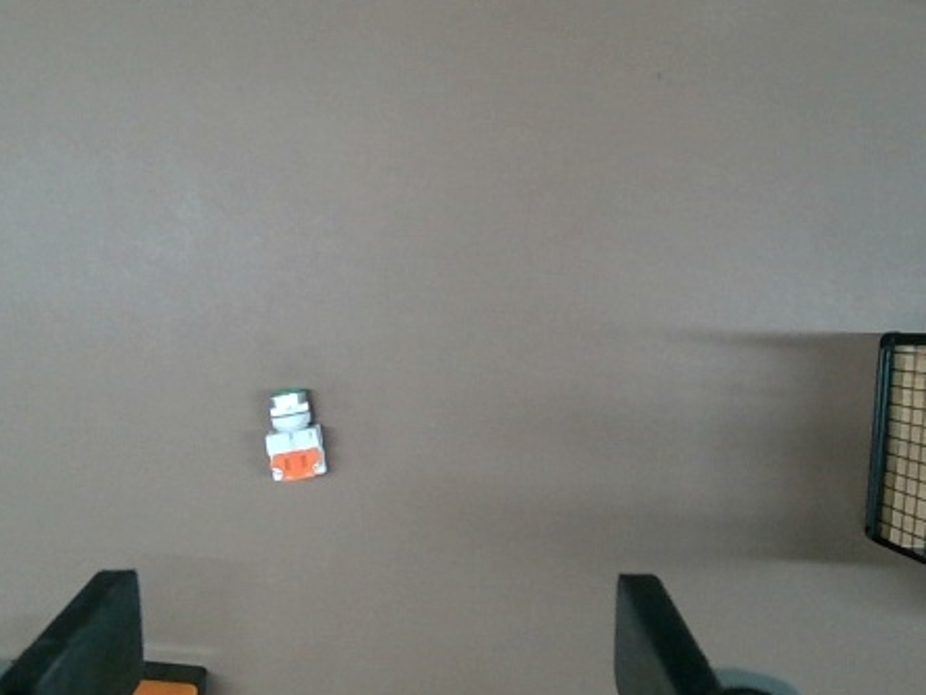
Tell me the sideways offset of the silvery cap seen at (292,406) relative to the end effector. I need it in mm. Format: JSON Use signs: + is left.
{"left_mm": 87}

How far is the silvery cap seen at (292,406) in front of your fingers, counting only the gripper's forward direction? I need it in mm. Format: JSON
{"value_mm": 407}

